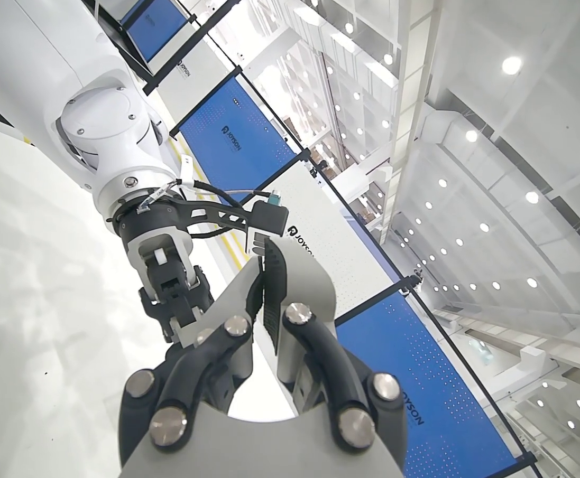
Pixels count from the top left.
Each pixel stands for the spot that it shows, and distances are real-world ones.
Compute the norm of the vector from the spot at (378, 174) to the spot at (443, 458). My estimate is 473 cm.
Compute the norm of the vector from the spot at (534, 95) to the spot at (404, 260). My estimate is 464 cm.
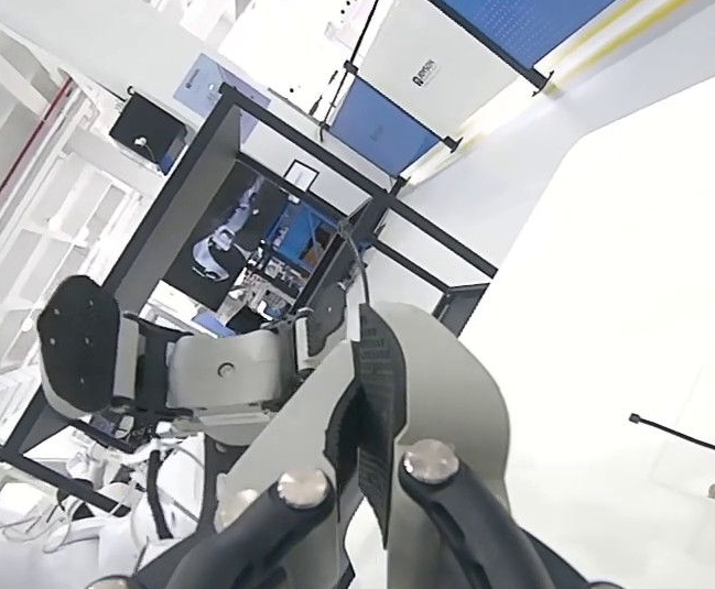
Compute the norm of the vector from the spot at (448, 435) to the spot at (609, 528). My estimate is 28 cm.
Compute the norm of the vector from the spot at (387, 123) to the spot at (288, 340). My estimate is 372 cm.
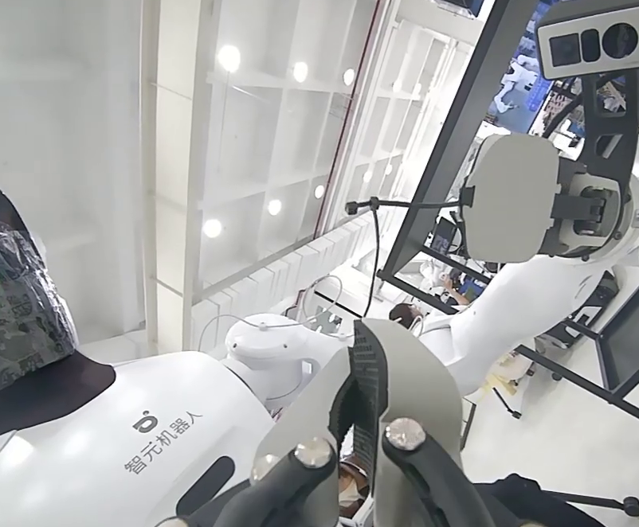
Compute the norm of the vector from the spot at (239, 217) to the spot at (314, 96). My estimate is 160 cm.
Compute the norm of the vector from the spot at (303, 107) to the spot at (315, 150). My estimate is 60 cm.
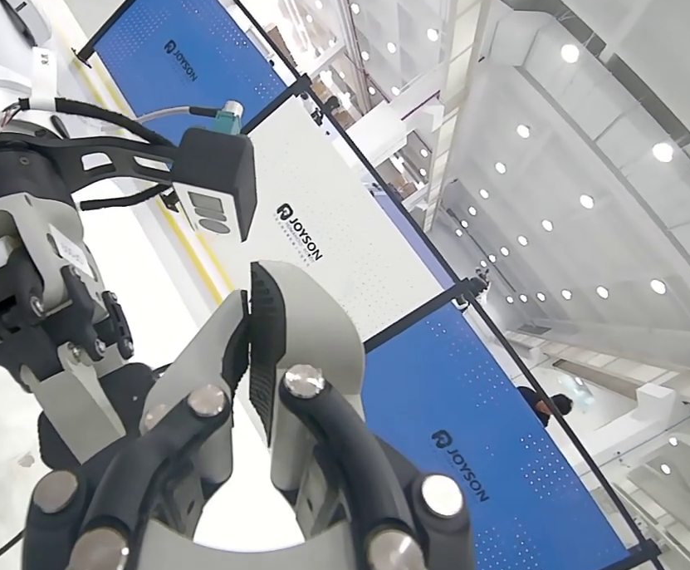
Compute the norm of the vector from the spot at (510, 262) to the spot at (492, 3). My estimate is 422 cm.
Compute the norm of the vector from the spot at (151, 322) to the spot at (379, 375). My estimate is 176 cm.
